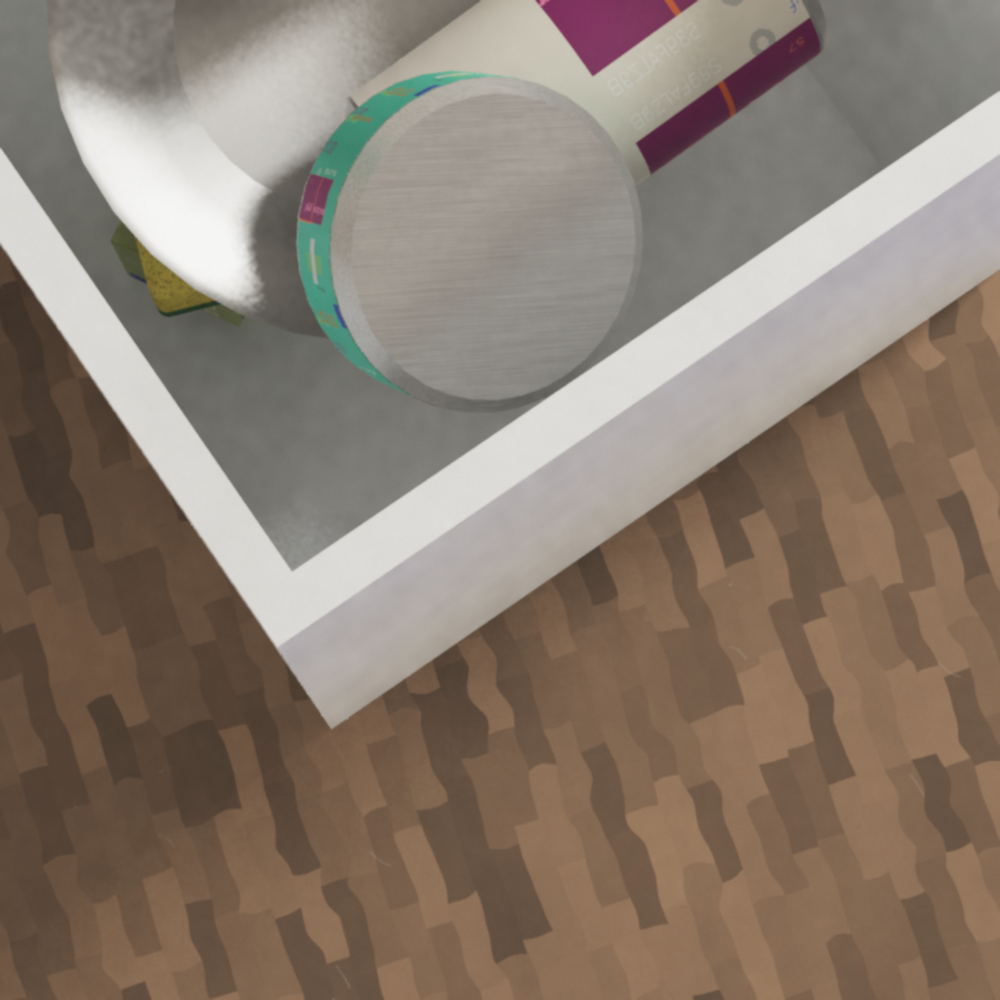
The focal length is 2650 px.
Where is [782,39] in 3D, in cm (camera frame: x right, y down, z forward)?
(7.6, -12.3, 71.0)

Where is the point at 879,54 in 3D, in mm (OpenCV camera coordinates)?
(113, -133, 792)

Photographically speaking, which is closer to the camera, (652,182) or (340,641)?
(340,641)

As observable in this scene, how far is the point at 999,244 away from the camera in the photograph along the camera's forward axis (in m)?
0.793

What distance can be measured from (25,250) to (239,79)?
0.144m

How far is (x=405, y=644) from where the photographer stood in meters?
0.754

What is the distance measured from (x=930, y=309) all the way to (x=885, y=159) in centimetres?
5.3

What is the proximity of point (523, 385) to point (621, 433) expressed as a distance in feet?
0.119

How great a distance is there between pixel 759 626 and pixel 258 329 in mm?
185

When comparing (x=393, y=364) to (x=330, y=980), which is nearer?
(x=393, y=364)

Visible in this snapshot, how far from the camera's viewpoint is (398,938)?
81.6 cm

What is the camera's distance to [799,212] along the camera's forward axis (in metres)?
0.853

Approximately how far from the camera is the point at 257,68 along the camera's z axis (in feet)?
2.469

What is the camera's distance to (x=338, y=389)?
33.15 inches

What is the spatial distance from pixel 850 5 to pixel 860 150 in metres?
0.077

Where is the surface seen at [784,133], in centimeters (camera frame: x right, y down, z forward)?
(9.2, -11.9, 85.7)

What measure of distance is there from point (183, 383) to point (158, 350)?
1.3cm

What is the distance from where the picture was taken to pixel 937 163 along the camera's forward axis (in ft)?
2.069

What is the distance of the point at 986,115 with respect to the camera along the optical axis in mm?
633

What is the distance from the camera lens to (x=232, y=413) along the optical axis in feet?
2.757
